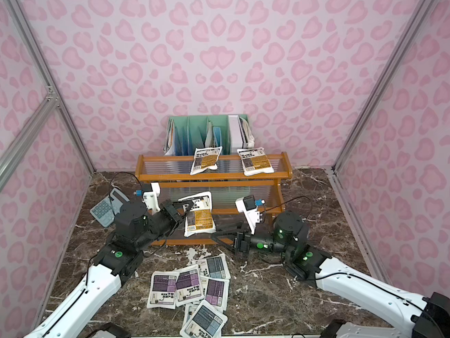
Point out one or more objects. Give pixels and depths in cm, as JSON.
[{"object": "green file organizer with folders", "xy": [188, 133], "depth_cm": 108.6}]
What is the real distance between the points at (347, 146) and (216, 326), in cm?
93.6
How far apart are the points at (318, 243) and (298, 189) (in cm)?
26.7
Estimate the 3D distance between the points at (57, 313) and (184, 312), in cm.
46.3
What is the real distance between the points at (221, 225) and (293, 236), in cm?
21.1
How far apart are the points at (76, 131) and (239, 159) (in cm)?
71.3
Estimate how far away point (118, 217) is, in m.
0.537
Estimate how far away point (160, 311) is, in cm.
83.2
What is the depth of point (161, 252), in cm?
96.5
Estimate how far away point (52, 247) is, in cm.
97.8
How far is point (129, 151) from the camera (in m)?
1.195
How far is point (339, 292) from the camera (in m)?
0.533
